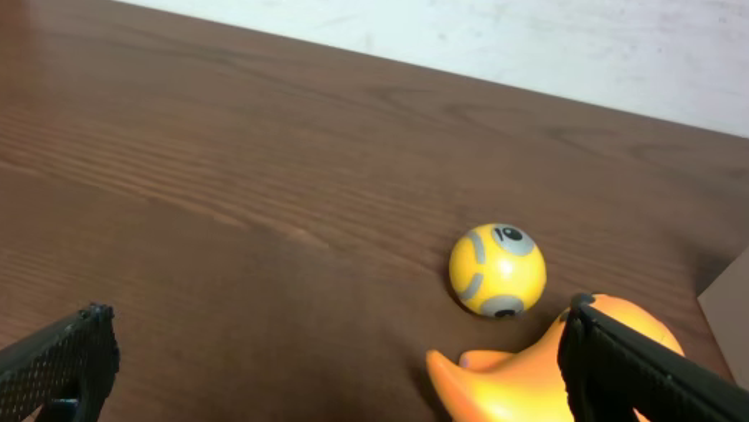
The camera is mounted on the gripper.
### Is the yellow ball still farther away than 7 centimeters along the line the tool tip is pointing? True or false?
True.

### you're the gripper. is the orange-yellow toy at column 505, row 388 less than 30 centimeters from your fingertips? True or false?
True.

### is the yellow ball more right than the gripper fingers
True or false?
True.

